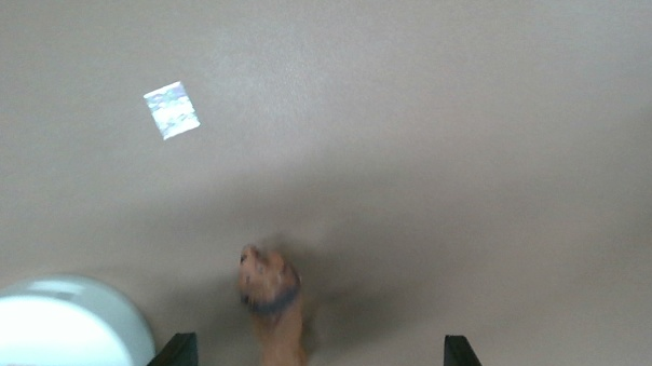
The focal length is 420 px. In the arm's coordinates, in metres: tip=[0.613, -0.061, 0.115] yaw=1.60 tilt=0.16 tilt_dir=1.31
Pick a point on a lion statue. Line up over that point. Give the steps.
Lion statue: pixel (275, 316)
Going straight down, the gripper lands at: (306, 255)
Offset right in the image ~ -0.020 m
Offset up in the image ~ -0.015 m
Image right, in the arm's axes = (cos(yaw), sin(yaw)) = (cos(1.60), sin(1.60)) = (-0.029, 1.000)
Image up, in the arm's axes = (-sin(yaw), cos(yaw)) = (-1.000, -0.029)
Move = offset right * image right + offset up * image up = -0.020 * (-0.029, 1.000) + (-0.015) * (-1.000, -0.029) = (0.016, -0.020) m
New position = tip + move = (0.613, -0.061) + (0.016, -0.020) = (0.629, -0.081) m
Length of the move = sqrt(0.016**2 + (-0.020)**2) = 0.026 m
Lined up to begin with (within 0.02 m)? 0.026 >= 0.02, so no
